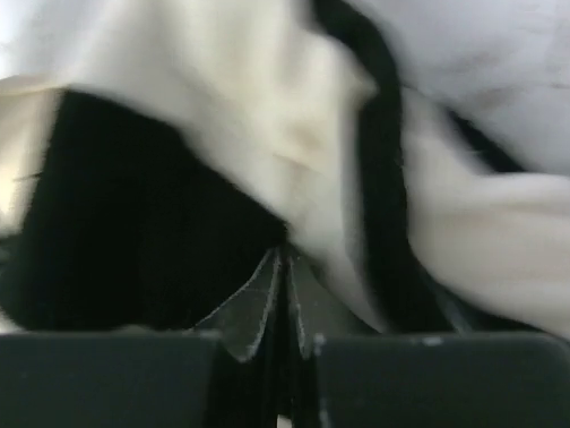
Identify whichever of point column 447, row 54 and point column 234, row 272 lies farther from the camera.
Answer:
point column 447, row 54
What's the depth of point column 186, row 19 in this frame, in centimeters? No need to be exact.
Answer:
approximately 14cm
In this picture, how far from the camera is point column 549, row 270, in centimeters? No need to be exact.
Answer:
approximately 14cm
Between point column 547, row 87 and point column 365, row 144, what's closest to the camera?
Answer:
point column 365, row 144
